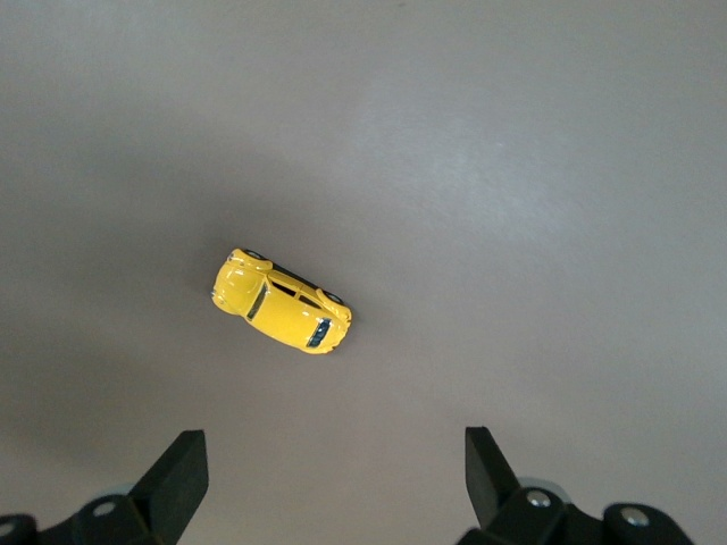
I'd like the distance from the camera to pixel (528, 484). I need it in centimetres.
Its depth is about 37.3 centimetres.
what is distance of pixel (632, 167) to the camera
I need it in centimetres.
Approximately 32.2 centimetres.
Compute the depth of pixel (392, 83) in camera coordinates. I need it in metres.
Its depth is about 0.310 metres.
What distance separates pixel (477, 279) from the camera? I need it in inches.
About 13.4 inches.
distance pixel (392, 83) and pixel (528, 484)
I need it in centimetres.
Straight line: 34.3 centimetres.
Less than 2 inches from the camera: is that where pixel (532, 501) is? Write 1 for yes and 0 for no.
0
